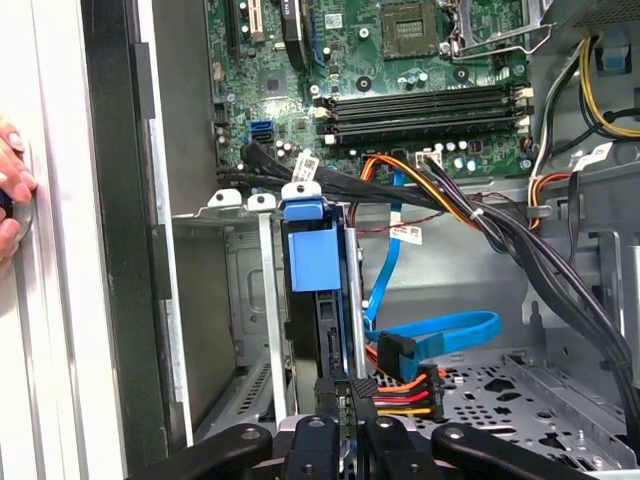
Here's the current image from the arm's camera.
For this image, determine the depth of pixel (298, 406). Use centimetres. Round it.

18 centimetres

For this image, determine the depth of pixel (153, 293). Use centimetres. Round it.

16 centimetres

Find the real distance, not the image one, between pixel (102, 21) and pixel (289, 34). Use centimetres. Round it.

12 centimetres

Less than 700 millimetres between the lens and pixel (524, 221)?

yes

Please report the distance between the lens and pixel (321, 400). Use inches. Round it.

5 inches

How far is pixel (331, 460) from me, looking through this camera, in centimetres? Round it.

9 centimetres

